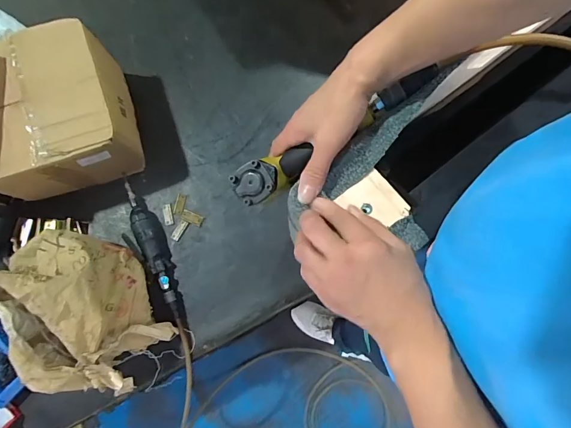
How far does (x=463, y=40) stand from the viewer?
0.315 metres

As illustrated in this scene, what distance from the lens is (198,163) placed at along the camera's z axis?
2.926ft

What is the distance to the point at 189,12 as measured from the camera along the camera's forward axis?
95.2 centimetres

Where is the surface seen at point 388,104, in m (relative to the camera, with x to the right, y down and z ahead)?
(0.111, -0.117, 0.391)

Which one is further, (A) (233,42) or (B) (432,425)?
(A) (233,42)

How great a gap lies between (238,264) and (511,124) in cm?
61.5

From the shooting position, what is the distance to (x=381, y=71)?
1.075ft

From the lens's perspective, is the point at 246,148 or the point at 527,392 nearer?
the point at 527,392

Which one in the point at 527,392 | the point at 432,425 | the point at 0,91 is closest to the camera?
the point at 527,392

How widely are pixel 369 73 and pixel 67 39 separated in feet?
2.119

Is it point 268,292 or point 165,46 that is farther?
point 165,46

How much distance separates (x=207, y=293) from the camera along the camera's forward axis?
2.725 feet

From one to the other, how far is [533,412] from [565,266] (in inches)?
4.23

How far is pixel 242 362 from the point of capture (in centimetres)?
122.9

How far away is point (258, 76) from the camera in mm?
933

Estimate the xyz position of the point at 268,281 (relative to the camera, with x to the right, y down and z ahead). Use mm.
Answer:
(-41, 157, 852)

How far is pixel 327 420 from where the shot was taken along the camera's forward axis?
1.191 metres

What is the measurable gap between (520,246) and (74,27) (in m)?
0.820

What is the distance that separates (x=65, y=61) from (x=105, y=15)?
0.322 m

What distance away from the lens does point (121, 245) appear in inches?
33.11

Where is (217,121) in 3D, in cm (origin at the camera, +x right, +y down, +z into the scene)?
(-17.0, -23.2, 90.9)

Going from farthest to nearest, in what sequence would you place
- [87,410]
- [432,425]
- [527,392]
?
[87,410], [432,425], [527,392]

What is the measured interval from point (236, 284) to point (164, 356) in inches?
8.69
